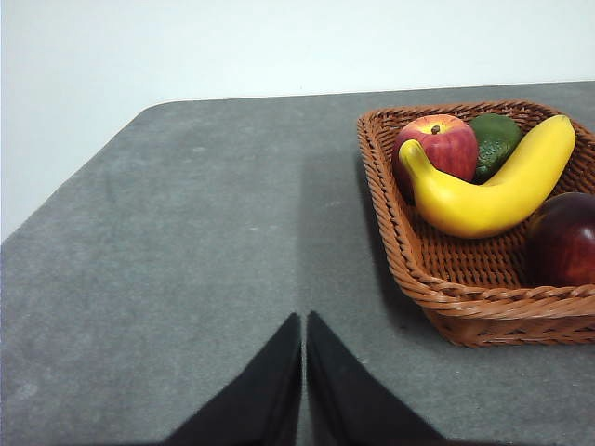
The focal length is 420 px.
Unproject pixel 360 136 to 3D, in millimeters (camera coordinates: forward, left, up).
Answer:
(385, -51, 80)

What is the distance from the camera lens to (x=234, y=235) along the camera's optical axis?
368mm

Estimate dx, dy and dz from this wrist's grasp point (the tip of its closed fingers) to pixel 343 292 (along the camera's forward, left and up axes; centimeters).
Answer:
(17.8, -2.7, -1.9)

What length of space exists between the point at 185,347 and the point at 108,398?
0.049 meters

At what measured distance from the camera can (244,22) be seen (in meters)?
0.643

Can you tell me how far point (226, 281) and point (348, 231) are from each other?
0.113m

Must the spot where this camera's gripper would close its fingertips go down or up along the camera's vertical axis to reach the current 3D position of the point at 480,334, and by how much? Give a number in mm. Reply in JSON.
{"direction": "down", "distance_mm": 33}

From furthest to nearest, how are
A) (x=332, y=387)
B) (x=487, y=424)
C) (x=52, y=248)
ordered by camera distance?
(x=52, y=248) > (x=487, y=424) > (x=332, y=387)

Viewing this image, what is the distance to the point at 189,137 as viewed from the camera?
578mm

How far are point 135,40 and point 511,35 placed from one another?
583 mm

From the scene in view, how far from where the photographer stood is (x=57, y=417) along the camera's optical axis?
23.0 cm

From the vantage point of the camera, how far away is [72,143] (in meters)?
0.746

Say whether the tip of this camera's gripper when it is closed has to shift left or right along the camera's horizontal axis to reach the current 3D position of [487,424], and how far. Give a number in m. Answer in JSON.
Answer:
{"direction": "right", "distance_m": 0.092}

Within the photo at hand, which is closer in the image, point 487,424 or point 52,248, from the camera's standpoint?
point 487,424

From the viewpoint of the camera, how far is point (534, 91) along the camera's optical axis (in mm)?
658

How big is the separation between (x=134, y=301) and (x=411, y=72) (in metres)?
0.569

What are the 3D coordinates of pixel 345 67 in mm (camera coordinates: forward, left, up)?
(679, -65, 251)

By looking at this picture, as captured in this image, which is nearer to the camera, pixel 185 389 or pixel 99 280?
pixel 185 389

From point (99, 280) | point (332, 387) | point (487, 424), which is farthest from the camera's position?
point (99, 280)

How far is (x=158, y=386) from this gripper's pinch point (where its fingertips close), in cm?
16.1

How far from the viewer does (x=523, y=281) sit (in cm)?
28.7

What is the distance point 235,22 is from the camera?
0.643 m

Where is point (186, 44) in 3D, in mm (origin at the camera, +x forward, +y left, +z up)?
(659, 183, 279)

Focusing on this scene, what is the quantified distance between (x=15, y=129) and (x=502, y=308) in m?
0.820

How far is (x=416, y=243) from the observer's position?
12.25 inches

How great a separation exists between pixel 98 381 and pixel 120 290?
0.265ft

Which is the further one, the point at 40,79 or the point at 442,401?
the point at 40,79
